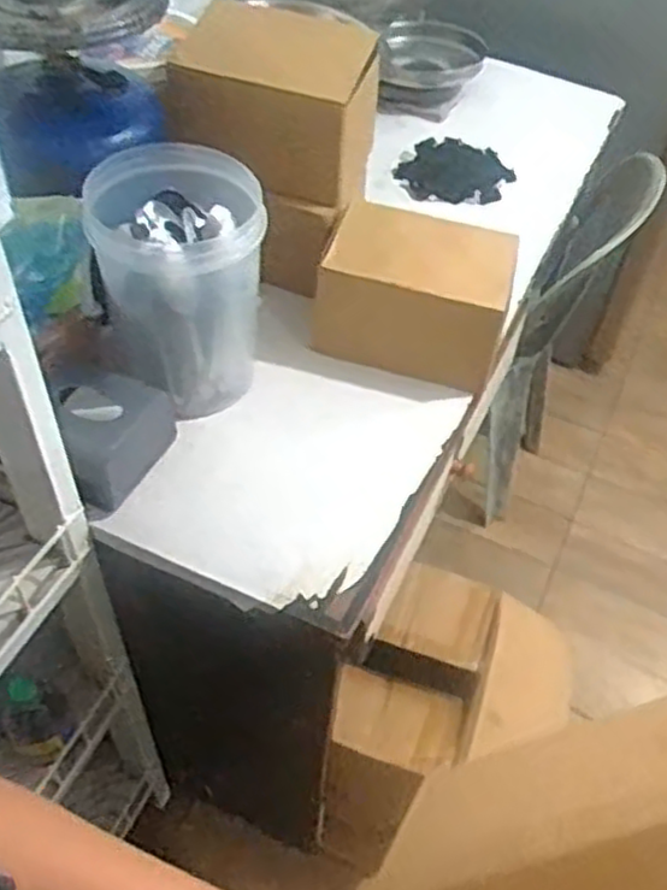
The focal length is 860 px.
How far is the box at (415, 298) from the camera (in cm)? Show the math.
Endpoints: (318, 269), (507, 316)
Physical span: about 22.0 cm
Span in the image = sqrt((507 - 318)^2 + (316 - 269)^2) = 195 px
Distance = focal length * physical span / span in the image = 860 * 22.0 / 195 = 97.0 cm
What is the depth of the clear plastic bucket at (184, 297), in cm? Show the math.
Endpoints: (155, 143), (226, 409)
Physical span: about 27.0 cm
Span in the image = sqrt((226 - 155)^2 + (409 - 143)^2) = 275 px
Distance = focal length * physical span / span in the image = 860 * 27.0 / 275 = 84.4 cm
